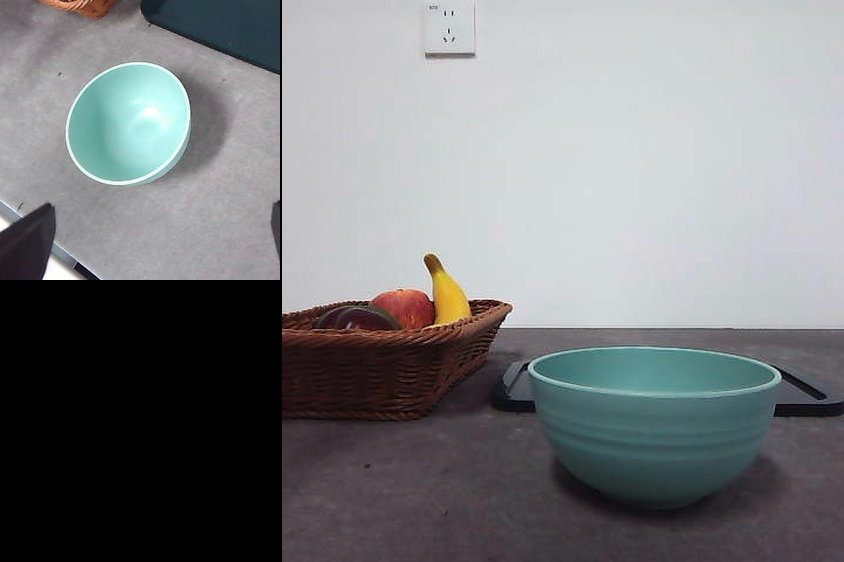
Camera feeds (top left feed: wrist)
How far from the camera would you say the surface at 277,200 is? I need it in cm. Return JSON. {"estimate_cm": 33.4}
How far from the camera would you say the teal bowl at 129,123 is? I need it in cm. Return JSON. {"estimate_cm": 39.5}
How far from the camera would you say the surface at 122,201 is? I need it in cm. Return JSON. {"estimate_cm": 38.4}
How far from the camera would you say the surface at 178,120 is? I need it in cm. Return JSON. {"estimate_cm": 36.7}
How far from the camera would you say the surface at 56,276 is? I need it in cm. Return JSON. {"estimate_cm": 37.8}
